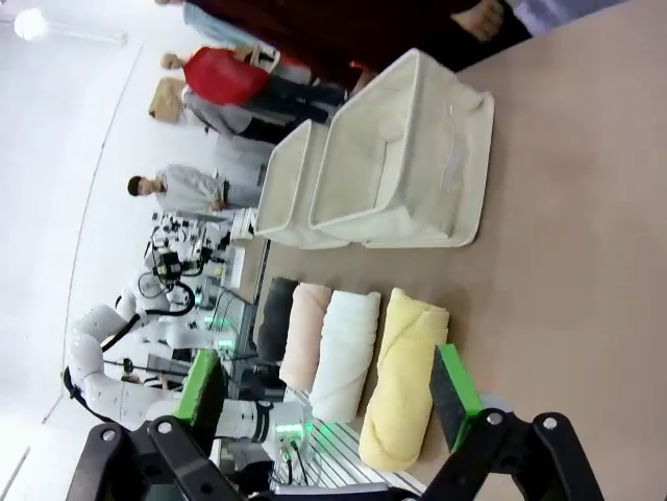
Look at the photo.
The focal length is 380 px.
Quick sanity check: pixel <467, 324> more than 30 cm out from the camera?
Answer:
yep
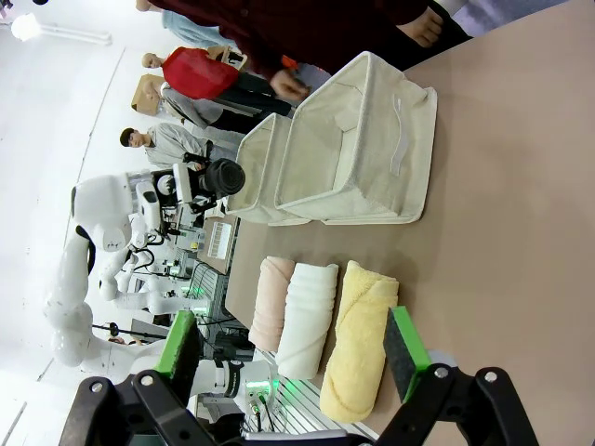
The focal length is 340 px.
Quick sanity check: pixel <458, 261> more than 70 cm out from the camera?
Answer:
nope
